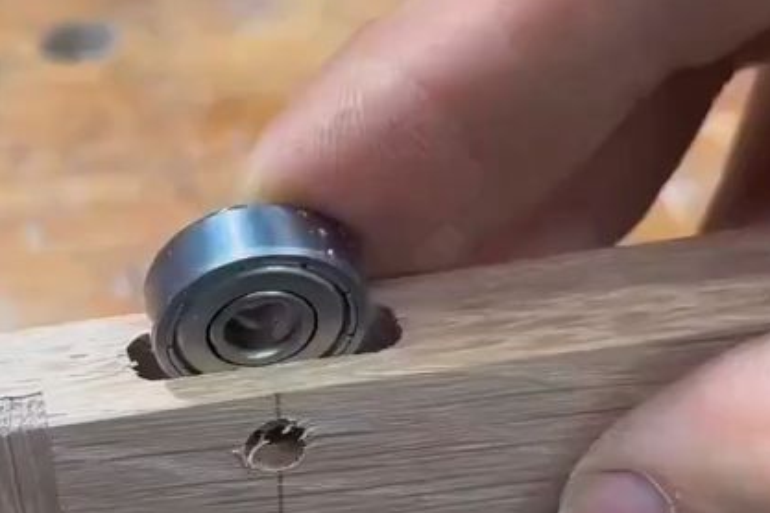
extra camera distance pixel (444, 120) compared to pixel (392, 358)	0.069 m
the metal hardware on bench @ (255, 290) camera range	0.253 m
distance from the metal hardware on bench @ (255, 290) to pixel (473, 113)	0.078 m
